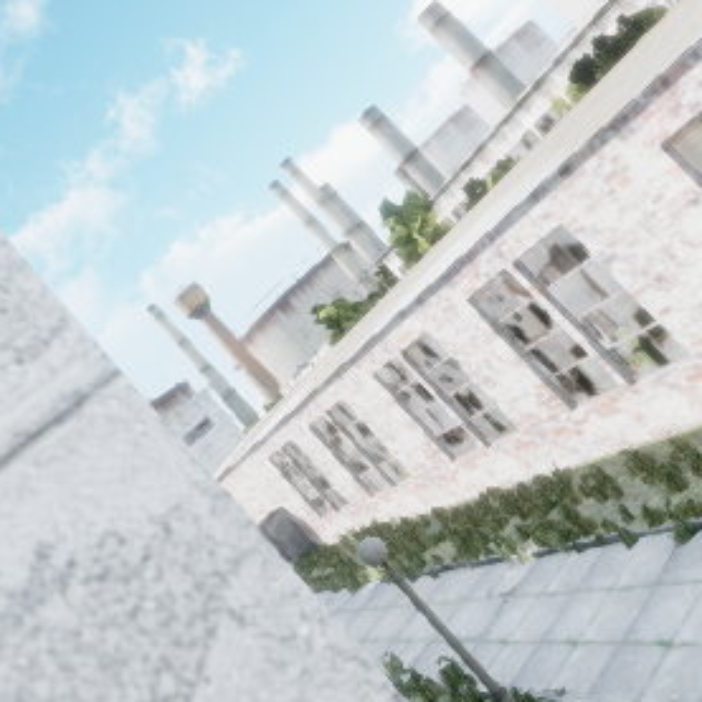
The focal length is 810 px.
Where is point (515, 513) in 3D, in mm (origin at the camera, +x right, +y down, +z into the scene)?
(3468, 3315, 18144)

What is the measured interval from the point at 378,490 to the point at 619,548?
15.3 m

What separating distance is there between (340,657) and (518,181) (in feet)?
57.3

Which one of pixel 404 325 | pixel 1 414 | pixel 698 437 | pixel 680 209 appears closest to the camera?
pixel 1 414

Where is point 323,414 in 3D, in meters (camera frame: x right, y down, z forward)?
(-0.96, 1.86, 26.51)

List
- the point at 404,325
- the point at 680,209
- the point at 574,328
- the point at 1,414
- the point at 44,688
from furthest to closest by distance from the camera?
the point at 404,325 > the point at 574,328 > the point at 680,209 > the point at 1,414 > the point at 44,688

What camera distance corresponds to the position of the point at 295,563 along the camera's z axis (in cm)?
3546

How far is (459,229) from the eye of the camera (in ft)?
73.3

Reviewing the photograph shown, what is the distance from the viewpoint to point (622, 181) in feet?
41.1

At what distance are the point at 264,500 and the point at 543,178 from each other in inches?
1041

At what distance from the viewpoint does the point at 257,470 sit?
115 ft

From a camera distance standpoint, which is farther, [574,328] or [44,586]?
[574,328]

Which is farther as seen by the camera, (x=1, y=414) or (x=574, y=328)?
(x=574, y=328)

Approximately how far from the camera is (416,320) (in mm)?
19143

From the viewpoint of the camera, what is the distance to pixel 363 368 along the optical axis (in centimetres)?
2256

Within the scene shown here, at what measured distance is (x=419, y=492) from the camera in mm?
25180

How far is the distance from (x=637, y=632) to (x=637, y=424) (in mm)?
5702

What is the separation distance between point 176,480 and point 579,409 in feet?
55.5

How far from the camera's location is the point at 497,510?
1975 centimetres

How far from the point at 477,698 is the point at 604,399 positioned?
6.22 metres

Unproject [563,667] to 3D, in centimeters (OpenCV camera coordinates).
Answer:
(289, 423, 1200)

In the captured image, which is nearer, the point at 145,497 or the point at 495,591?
the point at 145,497

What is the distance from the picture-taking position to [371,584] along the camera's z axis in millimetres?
23562
